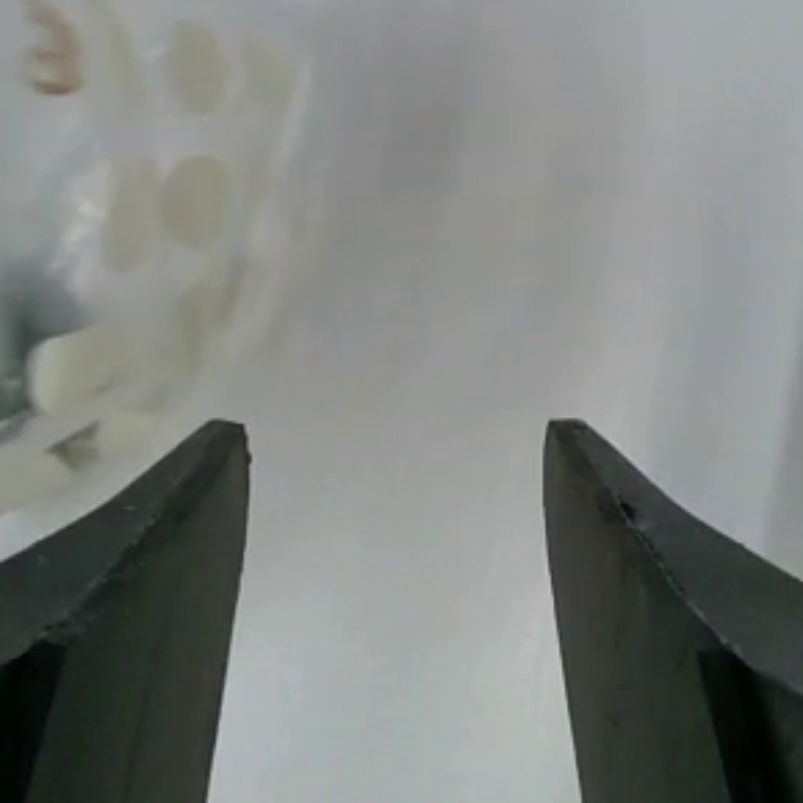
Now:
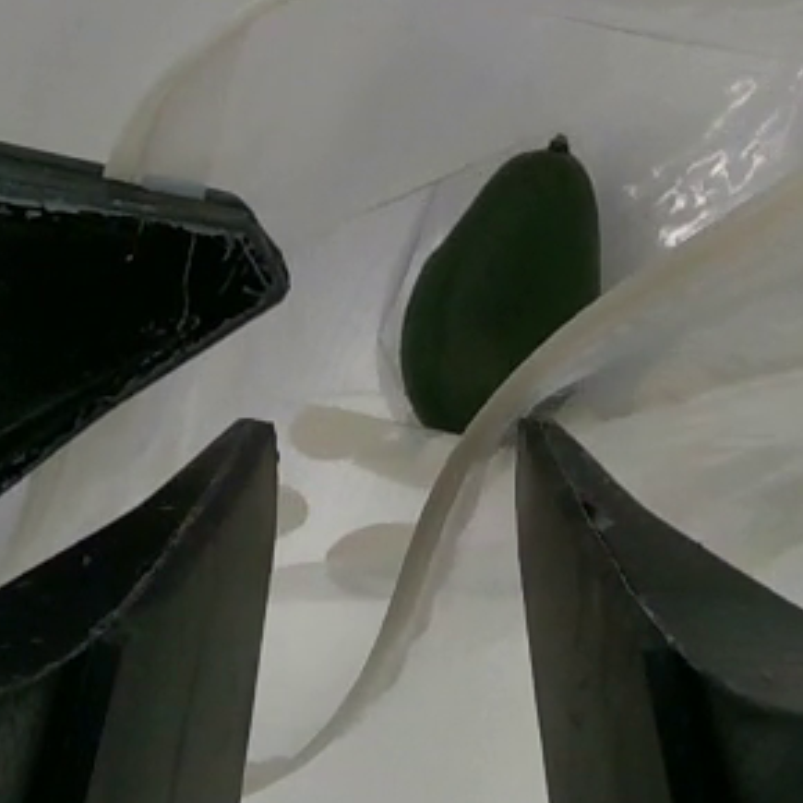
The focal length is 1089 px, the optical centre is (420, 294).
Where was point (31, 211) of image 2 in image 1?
moved
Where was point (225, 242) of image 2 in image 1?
moved
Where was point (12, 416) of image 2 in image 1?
moved
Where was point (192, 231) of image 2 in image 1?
moved
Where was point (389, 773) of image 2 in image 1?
out of view
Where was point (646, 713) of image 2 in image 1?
on the gripper
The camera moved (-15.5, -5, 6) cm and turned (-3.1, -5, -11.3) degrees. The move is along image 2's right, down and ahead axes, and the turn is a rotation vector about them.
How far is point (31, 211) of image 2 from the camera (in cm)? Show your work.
Match in image 1: it moved, so can't triangulate
Depth ≈ 12.5 cm
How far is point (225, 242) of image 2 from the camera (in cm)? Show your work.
Match in image 1: it moved, so can't triangulate
Depth ≈ 13.6 cm
